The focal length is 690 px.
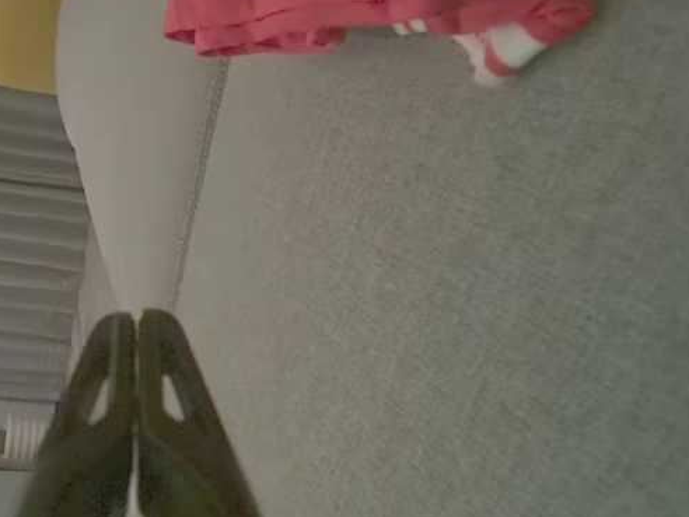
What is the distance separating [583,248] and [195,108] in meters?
0.476

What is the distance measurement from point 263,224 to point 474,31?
13.8 centimetres

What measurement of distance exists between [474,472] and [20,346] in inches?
165.70

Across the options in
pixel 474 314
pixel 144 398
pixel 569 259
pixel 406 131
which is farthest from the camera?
pixel 406 131

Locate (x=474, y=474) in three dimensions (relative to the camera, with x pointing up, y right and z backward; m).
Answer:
(-0.051, 0.029, -0.177)

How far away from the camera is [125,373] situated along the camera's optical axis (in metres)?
0.084

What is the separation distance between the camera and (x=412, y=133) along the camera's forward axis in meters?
0.213

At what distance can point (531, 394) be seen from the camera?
16.7cm

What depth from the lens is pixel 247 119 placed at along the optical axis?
0.339m

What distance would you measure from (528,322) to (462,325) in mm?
20

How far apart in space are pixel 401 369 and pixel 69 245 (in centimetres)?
388.7

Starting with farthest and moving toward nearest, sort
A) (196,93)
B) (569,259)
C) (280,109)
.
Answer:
(196,93) → (280,109) → (569,259)

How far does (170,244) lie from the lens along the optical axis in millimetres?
621

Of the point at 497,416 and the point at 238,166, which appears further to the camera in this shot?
the point at 238,166

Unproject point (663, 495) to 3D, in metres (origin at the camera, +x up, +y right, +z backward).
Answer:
(-0.042, 0.055, -0.142)

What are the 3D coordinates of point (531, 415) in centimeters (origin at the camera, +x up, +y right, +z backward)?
(-3.4, 3.9, -16.6)

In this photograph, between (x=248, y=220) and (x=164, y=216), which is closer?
(x=248, y=220)

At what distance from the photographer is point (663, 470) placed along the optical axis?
143mm

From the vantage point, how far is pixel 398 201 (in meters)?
0.215

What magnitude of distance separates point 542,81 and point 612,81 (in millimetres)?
18

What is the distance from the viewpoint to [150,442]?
0.074 meters

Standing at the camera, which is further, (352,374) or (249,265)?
(249,265)

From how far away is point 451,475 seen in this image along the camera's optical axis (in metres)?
0.183
